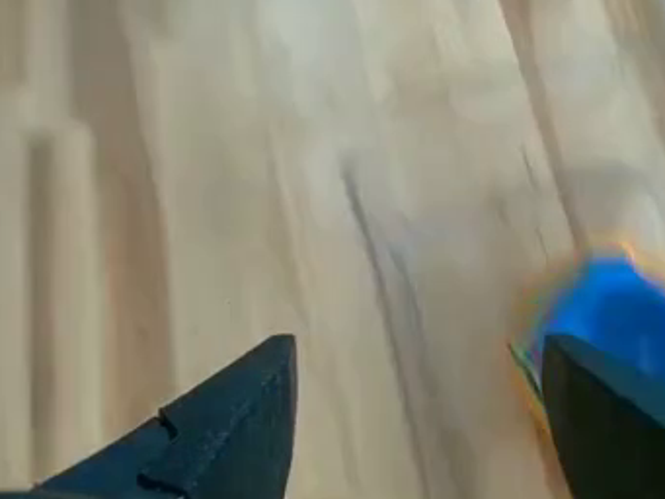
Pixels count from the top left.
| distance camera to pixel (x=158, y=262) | 37.1 centimetres |
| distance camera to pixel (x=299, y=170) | 37.2 centimetres |
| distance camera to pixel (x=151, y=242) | 37.5 centimetres |
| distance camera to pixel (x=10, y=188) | 40.6 centimetres |
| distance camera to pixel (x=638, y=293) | 24.0 centimetres |
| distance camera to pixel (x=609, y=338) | 24.3 centimetres |
